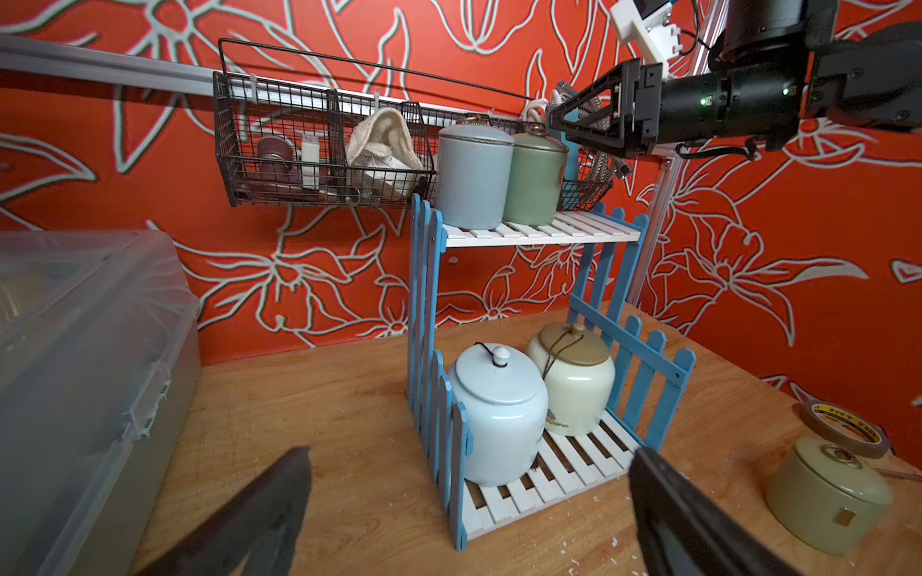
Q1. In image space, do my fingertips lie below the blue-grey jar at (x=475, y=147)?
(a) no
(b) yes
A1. b

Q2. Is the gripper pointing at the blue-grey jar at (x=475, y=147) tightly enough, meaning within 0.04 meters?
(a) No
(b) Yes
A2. a

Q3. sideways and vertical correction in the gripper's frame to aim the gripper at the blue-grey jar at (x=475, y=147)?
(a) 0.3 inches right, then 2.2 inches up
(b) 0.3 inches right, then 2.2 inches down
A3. a

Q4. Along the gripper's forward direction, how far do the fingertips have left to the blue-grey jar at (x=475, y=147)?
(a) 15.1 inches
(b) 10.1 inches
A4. b

